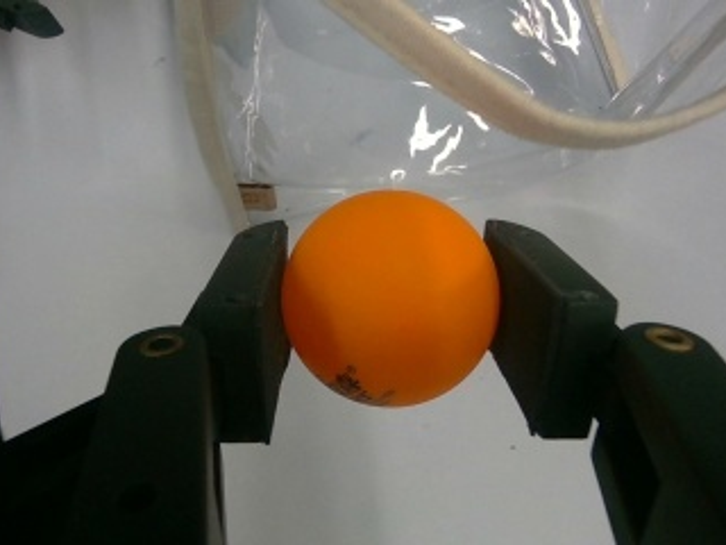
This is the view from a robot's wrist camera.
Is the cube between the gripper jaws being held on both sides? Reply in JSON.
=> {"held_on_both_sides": true, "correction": "it's a ball, not a cube"}
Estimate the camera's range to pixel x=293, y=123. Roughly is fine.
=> 30 centimetres
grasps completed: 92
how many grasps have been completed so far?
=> 92 grasps
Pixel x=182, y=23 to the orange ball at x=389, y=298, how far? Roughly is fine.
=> 11 centimetres
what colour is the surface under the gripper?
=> The surface is white.
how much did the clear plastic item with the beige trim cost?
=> Can't tell from the photo.
